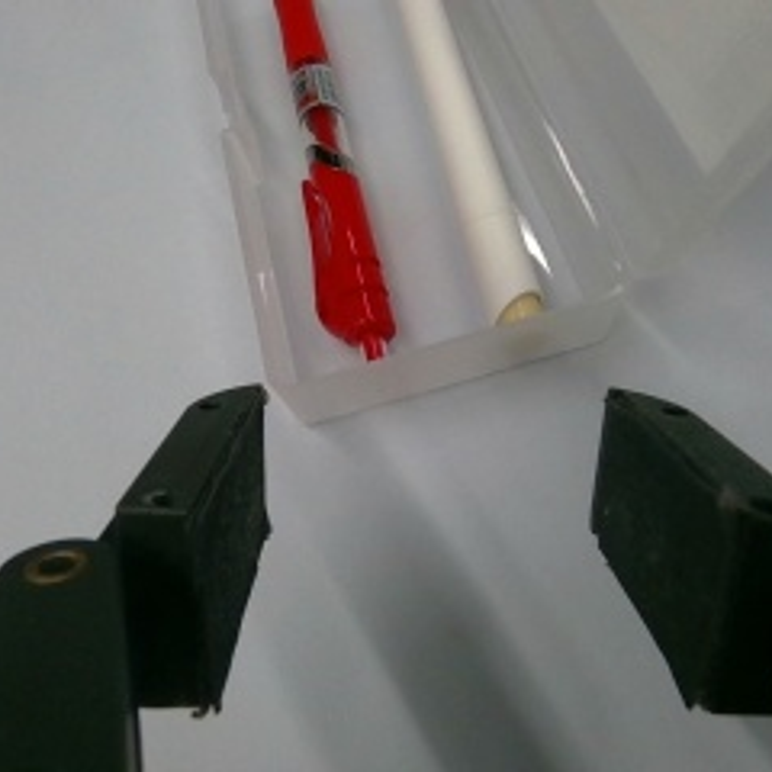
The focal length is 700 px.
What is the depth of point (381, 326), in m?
0.151
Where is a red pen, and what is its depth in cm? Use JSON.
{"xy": [352, 303], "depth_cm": 15.3}
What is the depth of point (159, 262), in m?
0.179
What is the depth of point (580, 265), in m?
0.157
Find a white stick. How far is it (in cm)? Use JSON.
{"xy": [513, 297], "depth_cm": 14.4}
